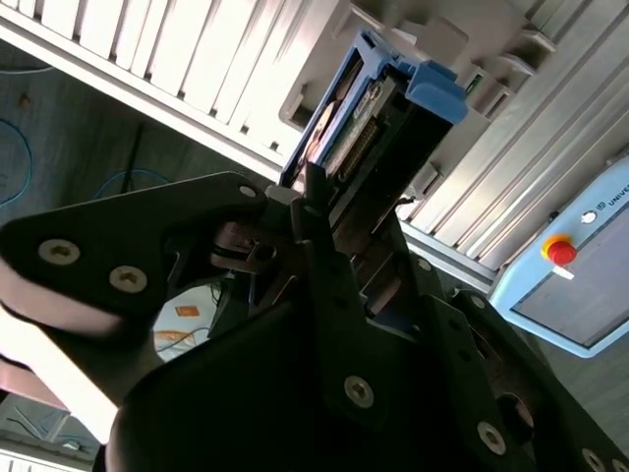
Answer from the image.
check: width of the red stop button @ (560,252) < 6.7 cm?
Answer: yes
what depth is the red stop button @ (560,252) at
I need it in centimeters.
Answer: Looks like 46.1 cm.
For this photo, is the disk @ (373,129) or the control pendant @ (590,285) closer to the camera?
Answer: The disk, I think.
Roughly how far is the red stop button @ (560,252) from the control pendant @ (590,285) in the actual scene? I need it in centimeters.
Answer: Just about 10.7 cm.
